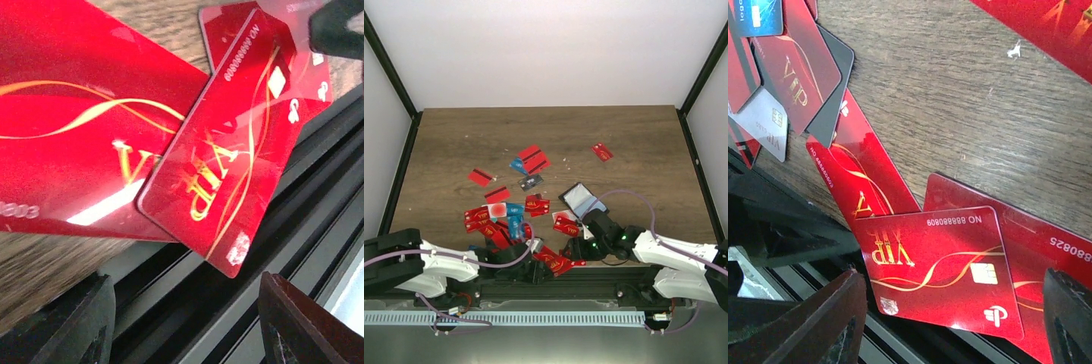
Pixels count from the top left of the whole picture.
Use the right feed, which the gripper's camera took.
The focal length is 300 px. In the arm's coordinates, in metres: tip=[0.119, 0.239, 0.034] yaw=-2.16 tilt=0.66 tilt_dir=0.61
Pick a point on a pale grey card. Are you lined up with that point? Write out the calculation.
Pale grey card: pixel (765, 125)
Spot straight below the gripper: (989, 261)
Gap right in the picture ~ -0.166 m
Gap up in the picture ~ 0.049 m
Picture right, in the arm's axes = (cos(yaw), sin(yaw)) = (cos(-2.16), sin(-2.16)) = (-0.556, -0.831)
Picture up, in the arm's axes = (-sin(yaw), cos(yaw)) = (0.831, -0.556)
Move = gap right * picture right + gap up * picture up = -0.166 * (-0.556, -0.831) + 0.049 * (0.831, -0.556) = (0.133, 0.111) m
Goal = tip + move = (0.119, 0.239) + (0.133, 0.111) = (0.252, 0.350) m
Distance to move = sqrt(0.133**2 + 0.111**2) = 0.173 m
Lined up (within 0.02 m)? 0.173 >= 0.02, so no
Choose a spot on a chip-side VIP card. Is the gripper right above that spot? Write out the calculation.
Chip-side VIP card: pixel (936, 269)
Spot straight below the gripper: (989, 261)
Gap right in the picture ~ -0.027 m
Gap up in the picture ~ -0.012 m
Picture right, in the arm's axes = (cos(yaw), sin(yaw)) = (cos(-2.16), sin(-2.16)) = (-0.556, -0.831)
Picture up, in the arm's axes = (-sin(yaw), cos(yaw)) = (0.831, -0.556)
Move = gap right * picture right + gap up * picture up = -0.027 * (-0.556, -0.831) + (-0.012) * (0.831, -0.556) = (0.005, 0.029) m
Goal = tip + move = (0.119, 0.239) + (0.005, 0.029) = (0.124, 0.268) m
Distance to move = sqrt(0.005**2 + 0.029**2) = 0.029 m
Lined up (within 0.02 m)? 0.029 >= 0.02, so no
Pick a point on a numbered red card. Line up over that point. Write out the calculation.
Numbered red card: pixel (1072, 265)
Spot straight below the gripper: (989, 261)
Gap right in the picture ~ 0.029 m
Gap up in the picture ~ 0.006 m
Picture right, in the arm's axes = (cos(yaw), sin(yaw)) = (cos(-2.16), sin(-2.16)) = (-0.556, -0.831)
Picture up, in the arm's axes = (-sin(yaw), cos(yaw)) = (0.831, -0.556)
Move = gap right * picture right + gap up * picture up = 0.029 * (-0.556, -0.831) + 0.006 * (0.831, -0.556) = (-0.011, -0.027) m
Goal = tip + move = (0.119, 0.239) + (-0.011, -0.027) = (0.108, 0.212) m
Distance to move = sqrt((-0.011)**2 + (-0.027)**2) = 0.029 m
Lined up already (within 0.02 m)? 0.029 >= 0.02, so no
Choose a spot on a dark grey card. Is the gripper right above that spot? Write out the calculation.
Dark grey card: pixel (825, 116)
Spot straight below the gripper: (989, 261)
Gap right in the picture ~ -0.097 m
Gap up in the picture ~ 0.055 m
Picture right, in the arm's axes = (cos(yaw), sin(yaw)) = (cos(-2.16), sin(-2.16)) = (-0.556, -0.831)
Picture up, in the arm's axes = (-sin(yaw), cos(yaw)) = (0.831, -0.556)
Move = gap right * picture right + gap up * picture up = -0.097 * (-0.556, -0.831) + 0.055 * (0.831, -0.556) = (0.100, 0.050) m
Goal = tip + move = (0.119, 0.239) + (0.100, 0.050) = (0.219, 0.289) m
Distance to move = sqrt(0.100**2 + 0.050**2) = 0.112 m
Lined up (within 0.02 m)? 0.112 >= 0.02, so no
